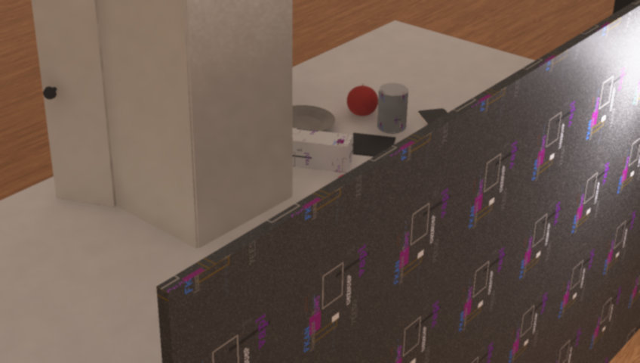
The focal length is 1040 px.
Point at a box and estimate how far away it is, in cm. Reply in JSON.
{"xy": [321, 150], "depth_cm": 241.3}
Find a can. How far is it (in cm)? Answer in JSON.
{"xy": [392, 107], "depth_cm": 257.3}
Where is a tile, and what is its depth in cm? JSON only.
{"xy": [370, 144], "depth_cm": 255.0}
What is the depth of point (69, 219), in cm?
223.0
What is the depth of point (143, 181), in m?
2.18
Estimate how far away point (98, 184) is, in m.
2.25
